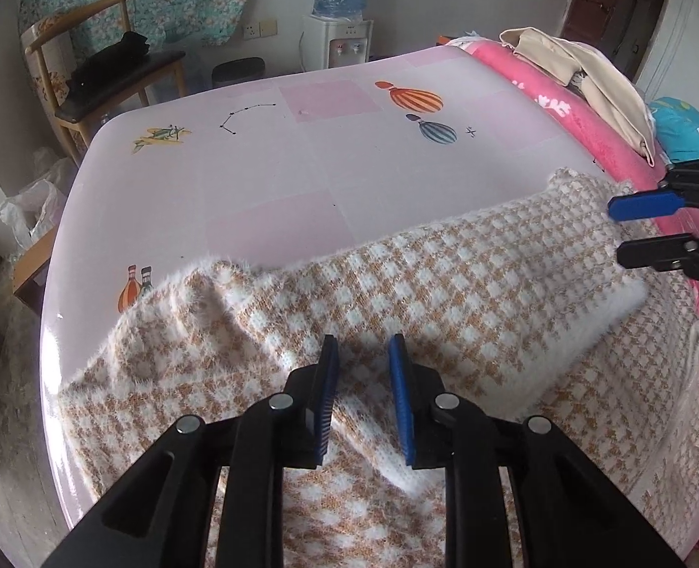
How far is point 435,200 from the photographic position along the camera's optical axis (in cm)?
21.6

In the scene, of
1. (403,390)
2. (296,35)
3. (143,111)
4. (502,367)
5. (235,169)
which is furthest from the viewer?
(296,35)

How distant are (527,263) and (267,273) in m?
0.131

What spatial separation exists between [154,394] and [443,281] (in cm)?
14.3

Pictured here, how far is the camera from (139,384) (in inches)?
4.40

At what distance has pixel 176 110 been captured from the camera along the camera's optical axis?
0.284 meters

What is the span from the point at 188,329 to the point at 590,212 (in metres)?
0.268

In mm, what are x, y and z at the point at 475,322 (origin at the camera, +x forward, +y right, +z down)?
(124, 54, 17)

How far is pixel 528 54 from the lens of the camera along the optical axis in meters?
0.343

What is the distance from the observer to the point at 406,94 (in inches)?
12.52

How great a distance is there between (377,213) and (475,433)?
0.546 feet

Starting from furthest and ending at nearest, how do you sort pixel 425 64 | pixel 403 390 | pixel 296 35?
pixel 296 35 → pixel 425 64 → pixel 403 390

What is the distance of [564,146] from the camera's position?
26.2cm

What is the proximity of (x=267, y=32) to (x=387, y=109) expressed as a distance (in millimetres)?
1395

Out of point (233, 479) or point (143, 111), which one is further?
point (143, 111)

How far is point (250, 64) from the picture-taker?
1024mm

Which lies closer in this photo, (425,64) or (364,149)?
(364,149)

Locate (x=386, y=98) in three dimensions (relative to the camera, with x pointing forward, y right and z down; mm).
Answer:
(311, 42, -218)

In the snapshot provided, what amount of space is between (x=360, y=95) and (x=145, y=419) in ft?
1.196

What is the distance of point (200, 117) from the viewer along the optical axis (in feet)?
0.902

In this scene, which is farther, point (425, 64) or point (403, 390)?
point (425, 64)

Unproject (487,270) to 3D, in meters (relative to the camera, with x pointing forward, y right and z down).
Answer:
(0.138, 0.067, -0.006)

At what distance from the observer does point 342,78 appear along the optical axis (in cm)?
33.4
